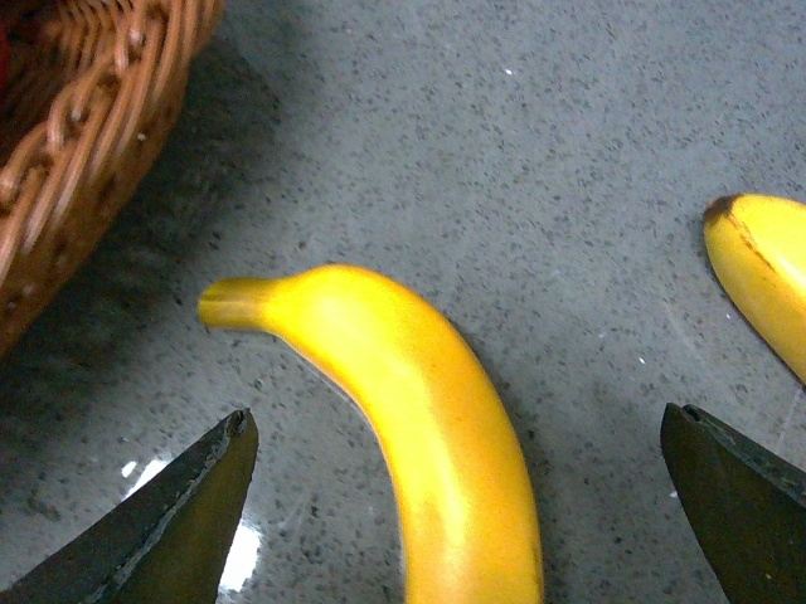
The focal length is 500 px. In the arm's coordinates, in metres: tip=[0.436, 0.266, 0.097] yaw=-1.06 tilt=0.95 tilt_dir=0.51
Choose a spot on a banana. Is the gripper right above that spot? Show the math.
Banana: at (403, 391)
Going straight down, the gripper lands at: (433, 443)
Error right in the picture ~ -0.007 m
Error up in the picture ~ 0.013 m
Picture right, in the arm's axes = (cos(yaw), sin(yaw)) = (cos(-1.06), sin(-1.06)) = (0.489, -0.872)
Picture up, in the arm's axes = (-sin(yaw), cos(yaw)) = (0.872, 0.489)
Move = error right * picture right + error up * picture up = -0.007 * (0.489, -0.872) + 0.013 * (0.872, 0.489) = (0.008, 0.012) m
Target = tip + move = (0.436, 0.266) + (0.008, 0.012) = (0.444, 0.278) m
Length of the move = sqrt(0.008**2 + 0.012**2) = 0.014 m
Lined up (within 0.02 m)? 0.014 < 0.02, so yes
